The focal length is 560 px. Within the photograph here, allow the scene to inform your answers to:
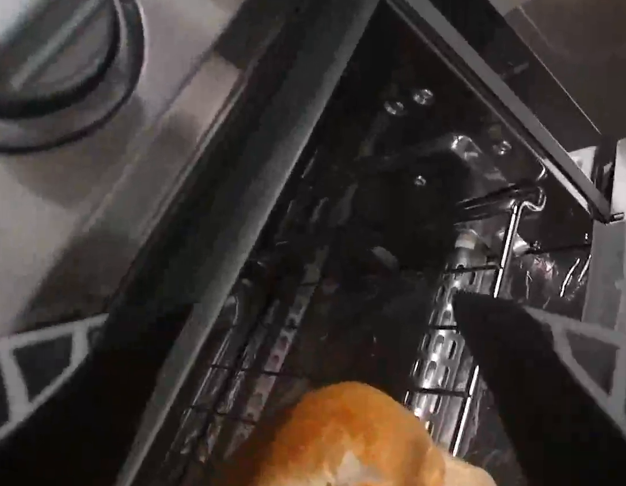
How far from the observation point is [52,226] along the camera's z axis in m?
0.10

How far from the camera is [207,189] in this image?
0.13 meters

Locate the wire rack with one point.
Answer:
[262,382]

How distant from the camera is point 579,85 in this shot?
418 mm

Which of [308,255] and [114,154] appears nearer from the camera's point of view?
[114,154]

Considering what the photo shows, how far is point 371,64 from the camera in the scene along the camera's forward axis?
225mm

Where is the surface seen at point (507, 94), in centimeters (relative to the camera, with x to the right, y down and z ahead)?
(8.3, -6.1, 22.9)

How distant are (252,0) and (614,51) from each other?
1.280 ft

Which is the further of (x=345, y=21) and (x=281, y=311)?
(x=281, y=311)

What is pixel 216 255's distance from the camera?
134mm

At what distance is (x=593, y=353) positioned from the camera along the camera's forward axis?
0.296 ft

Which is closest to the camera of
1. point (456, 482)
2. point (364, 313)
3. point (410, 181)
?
point (456, 482)

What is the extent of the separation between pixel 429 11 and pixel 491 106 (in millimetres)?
48

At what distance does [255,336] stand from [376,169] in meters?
0.20

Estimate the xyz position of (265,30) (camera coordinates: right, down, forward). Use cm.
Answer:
(-1.2, -5.1, 13.1)

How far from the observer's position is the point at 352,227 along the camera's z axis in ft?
1.13

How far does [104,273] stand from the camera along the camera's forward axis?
0.336ft
